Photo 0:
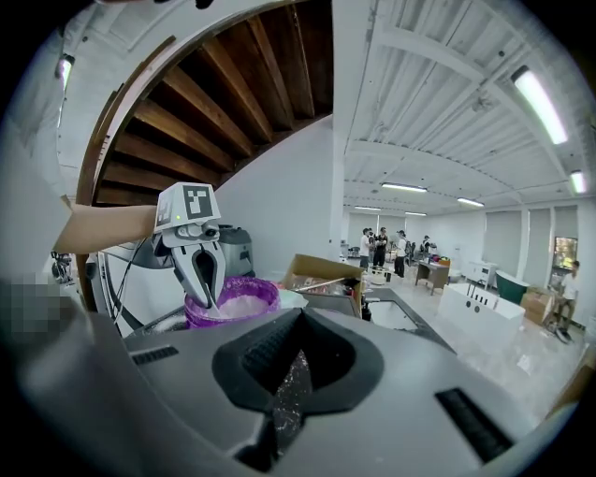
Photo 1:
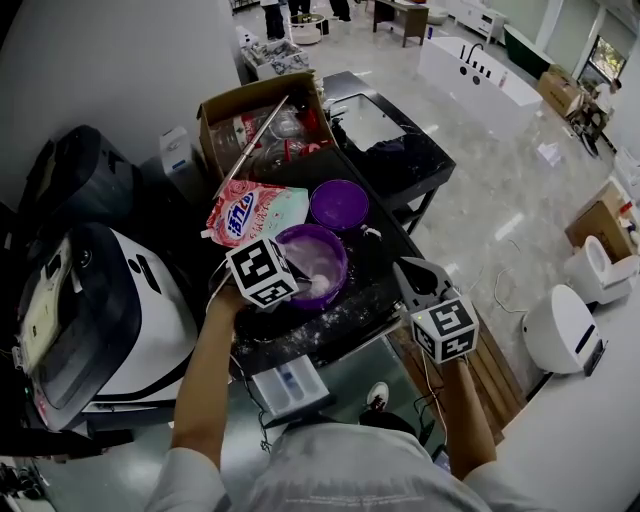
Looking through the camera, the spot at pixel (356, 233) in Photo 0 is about 4.74 m away.
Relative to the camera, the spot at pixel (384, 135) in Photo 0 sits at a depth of 1.61 m.
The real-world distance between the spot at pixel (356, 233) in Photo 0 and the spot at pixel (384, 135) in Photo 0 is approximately 3.50 m.
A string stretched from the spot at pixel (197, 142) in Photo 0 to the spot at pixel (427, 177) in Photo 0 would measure 4.11 m.
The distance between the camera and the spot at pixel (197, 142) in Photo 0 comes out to 0.93 m.
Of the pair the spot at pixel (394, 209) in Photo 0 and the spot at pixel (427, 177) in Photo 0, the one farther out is the spot at pixel (394, 209) in Photo 0.
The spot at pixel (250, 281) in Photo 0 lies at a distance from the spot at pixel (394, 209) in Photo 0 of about 5.16 m.
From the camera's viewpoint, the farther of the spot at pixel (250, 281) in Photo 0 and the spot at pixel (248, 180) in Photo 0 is the spot at pixel (248, 180) in Photo 0.
